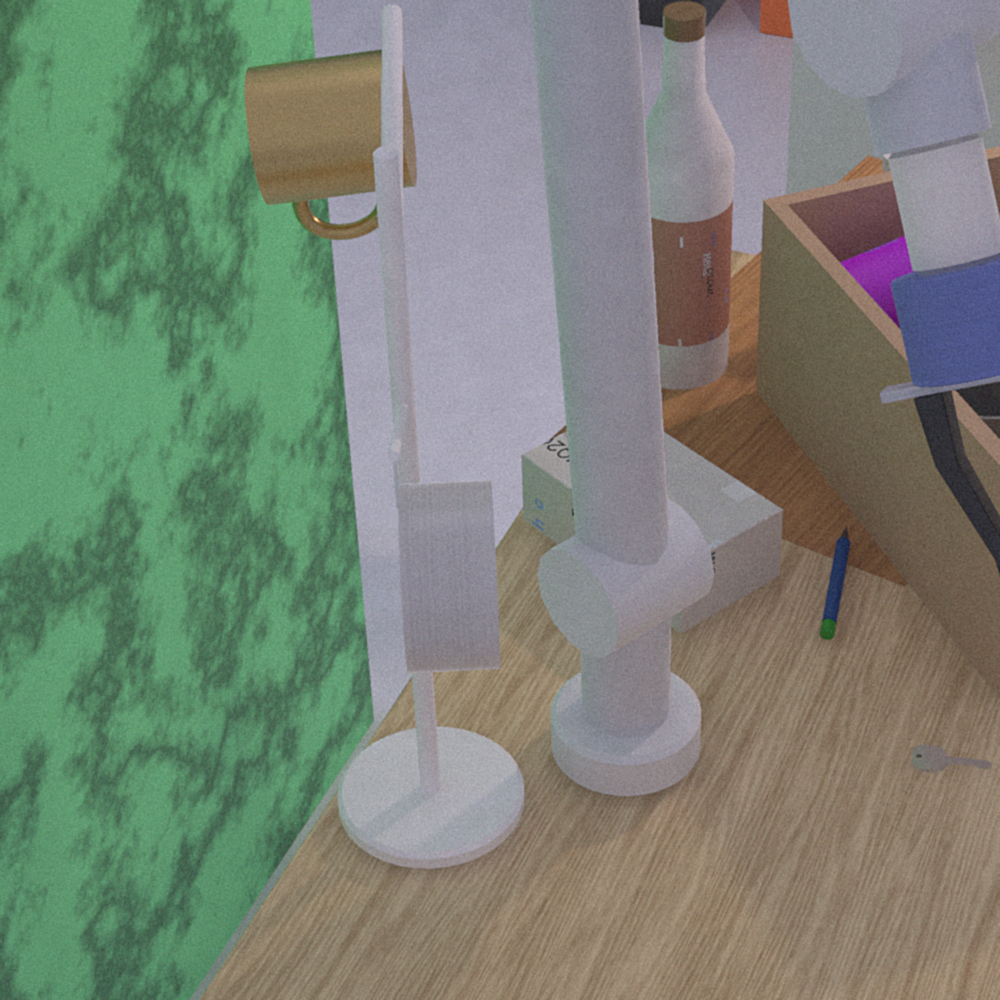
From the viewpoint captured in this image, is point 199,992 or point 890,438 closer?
point 890,438

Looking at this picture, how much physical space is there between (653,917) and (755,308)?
659 millimetres

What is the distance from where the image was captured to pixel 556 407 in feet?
9.910

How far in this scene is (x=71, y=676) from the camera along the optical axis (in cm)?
193.8

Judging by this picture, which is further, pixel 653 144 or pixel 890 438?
pixel 653 144

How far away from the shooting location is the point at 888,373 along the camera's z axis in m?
1.640

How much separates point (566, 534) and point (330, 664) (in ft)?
2.498

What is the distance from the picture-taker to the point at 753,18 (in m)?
3.819

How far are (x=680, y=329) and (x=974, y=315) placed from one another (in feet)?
2.319

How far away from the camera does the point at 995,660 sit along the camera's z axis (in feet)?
5.215

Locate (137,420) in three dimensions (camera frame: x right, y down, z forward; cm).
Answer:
(-28.9, -6.3, 194.8)

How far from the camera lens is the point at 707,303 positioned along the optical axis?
72.43 inches

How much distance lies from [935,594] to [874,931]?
0.293 meters

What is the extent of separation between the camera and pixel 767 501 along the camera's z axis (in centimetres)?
167.3

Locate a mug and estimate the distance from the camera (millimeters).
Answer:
(321, 134), 1404 millimeters

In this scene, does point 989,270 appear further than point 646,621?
No

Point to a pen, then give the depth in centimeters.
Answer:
(835, 586), 167.7 centimeters

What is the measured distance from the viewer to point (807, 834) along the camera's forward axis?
1.508 meters

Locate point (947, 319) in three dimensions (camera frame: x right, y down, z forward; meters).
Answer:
(0.211, -0.085, 1.153)
